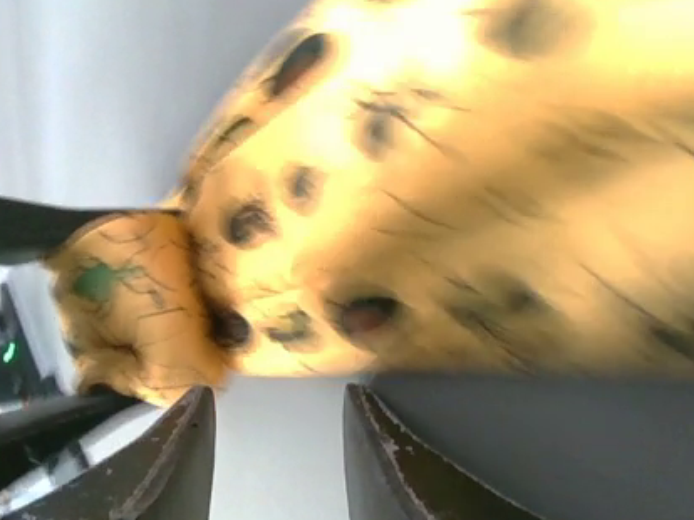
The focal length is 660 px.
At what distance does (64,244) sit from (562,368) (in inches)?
5.71

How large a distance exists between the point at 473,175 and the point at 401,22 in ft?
0.11

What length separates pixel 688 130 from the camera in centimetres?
8.2

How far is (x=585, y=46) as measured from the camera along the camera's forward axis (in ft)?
0.29

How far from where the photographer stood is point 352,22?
5.16 inches

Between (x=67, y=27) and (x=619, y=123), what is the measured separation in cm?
28.6

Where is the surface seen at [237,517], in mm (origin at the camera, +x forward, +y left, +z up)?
(226, 39, -92)

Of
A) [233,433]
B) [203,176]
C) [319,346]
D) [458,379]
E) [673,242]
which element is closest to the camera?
[673,242]

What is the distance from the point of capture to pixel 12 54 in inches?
16.89

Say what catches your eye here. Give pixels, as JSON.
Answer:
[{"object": "blurred tie", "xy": [515, 153]}]

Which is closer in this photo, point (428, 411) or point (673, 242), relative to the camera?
point (673, 242)

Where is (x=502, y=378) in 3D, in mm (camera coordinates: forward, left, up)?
(114, -27, -20)

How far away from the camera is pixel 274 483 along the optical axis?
198 mm

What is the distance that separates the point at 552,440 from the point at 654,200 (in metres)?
0.04

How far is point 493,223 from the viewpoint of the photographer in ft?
0.35

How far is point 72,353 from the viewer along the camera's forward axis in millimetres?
211

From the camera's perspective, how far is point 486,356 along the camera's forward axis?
11.5 cm

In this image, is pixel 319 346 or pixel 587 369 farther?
pixel 319 346
